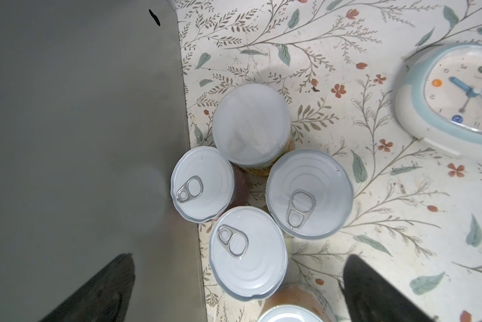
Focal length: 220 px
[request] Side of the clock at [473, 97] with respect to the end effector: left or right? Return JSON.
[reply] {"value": "right"}
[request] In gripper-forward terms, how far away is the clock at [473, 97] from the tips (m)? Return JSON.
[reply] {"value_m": 0.129}
